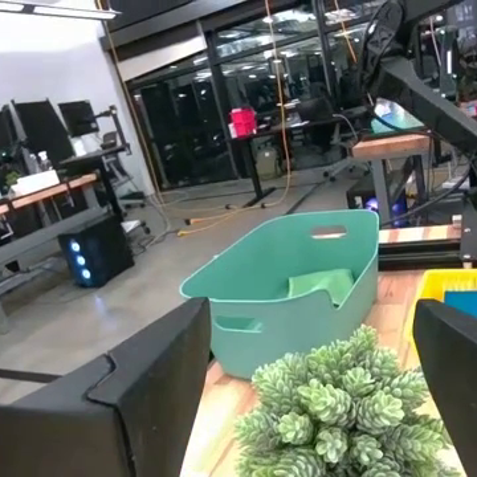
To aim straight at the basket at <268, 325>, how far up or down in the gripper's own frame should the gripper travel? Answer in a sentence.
Offset is 170 millimeters down.
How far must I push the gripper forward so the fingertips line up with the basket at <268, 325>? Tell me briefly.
282 millimeters along the approach axis.
